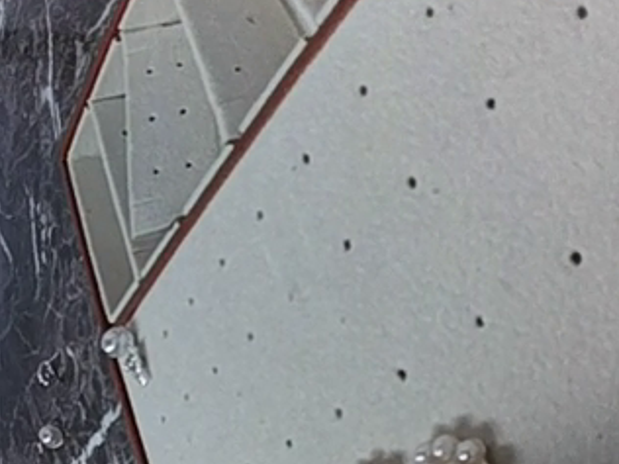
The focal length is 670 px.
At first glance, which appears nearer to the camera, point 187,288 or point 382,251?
point 382,251

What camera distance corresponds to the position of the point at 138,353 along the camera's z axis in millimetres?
146

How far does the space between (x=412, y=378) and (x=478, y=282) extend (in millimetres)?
16

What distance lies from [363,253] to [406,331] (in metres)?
0.012

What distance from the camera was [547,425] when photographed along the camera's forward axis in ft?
0.208

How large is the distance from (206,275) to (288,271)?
2.5cm

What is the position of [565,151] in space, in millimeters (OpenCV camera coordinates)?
(25, -8, 61)

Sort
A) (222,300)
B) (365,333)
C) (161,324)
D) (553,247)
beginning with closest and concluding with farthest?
(553,247), (365,333), (222,300), (161,324)

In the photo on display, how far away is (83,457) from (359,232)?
22.0 cm

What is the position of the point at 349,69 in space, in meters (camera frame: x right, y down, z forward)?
(0.005, -0.021, 0.086)

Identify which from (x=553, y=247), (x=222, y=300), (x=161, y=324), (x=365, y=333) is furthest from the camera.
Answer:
(x=161, y=324)

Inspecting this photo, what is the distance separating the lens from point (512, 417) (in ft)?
0.220

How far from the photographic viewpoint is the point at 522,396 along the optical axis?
66mm

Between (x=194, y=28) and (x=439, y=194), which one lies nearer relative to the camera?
(x=439, y=194)

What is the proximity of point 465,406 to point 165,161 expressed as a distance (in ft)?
0.281

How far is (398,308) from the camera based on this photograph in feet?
0.265

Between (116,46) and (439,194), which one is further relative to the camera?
(116,46)

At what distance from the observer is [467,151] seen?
0.234 feet

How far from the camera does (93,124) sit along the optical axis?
0.569 feet

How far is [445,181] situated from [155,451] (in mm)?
100

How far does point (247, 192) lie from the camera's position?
0.353 ft

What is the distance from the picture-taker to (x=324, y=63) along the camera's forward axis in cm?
9.0

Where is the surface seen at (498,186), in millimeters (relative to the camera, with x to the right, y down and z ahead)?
(20, -5, 68)
